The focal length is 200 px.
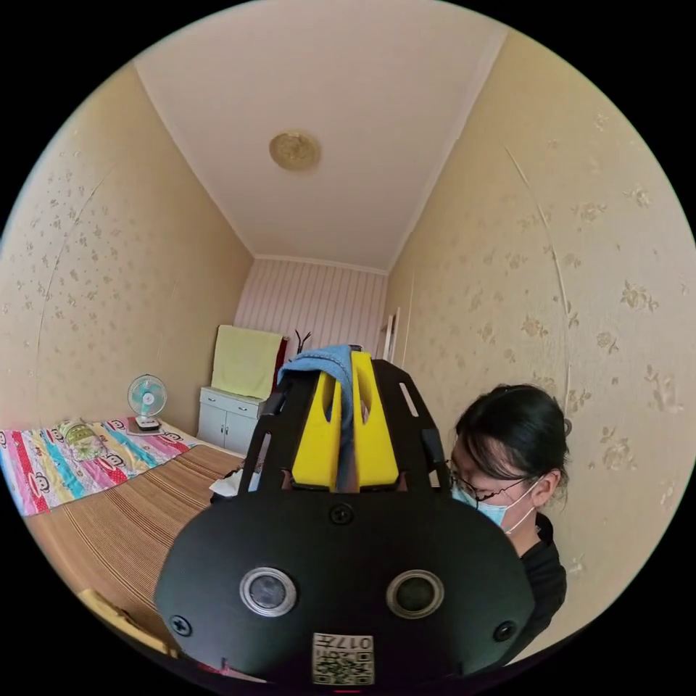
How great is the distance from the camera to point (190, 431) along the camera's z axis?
8.953ft

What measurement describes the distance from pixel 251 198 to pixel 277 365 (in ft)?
8.921

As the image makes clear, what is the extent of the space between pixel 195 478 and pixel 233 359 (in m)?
2.438

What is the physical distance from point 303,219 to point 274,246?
110.8cm

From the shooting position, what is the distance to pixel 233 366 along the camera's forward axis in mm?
3257

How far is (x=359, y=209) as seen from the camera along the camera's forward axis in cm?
246.8

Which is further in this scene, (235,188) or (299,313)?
(299,313)

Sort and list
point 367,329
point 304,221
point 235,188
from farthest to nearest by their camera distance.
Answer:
1. point 367,329
2. point 304,221
3. point 235,188

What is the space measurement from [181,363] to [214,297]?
127.7cm

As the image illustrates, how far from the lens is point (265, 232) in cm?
314.9

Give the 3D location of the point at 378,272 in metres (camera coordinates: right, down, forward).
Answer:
(0.539, -1.765, 4.090)

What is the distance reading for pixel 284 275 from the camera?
3.948 metres

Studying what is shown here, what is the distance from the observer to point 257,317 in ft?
12.468

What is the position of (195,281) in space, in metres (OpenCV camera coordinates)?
(-2.393, -1.125, 2.433)

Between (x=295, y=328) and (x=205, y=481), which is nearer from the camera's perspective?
(x=205, y=481)

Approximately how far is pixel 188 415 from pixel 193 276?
7.427ft

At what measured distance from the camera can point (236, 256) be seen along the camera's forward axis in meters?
3.321

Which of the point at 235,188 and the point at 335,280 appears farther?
the point at 335,280

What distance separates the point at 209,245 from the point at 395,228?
2962 millimetres

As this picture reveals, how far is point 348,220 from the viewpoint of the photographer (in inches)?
107.07

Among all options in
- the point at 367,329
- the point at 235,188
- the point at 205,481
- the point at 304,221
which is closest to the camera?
the point at 205,481

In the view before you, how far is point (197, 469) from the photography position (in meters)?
1.308

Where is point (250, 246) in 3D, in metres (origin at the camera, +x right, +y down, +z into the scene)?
(-2.117, -2.268, 3.563)
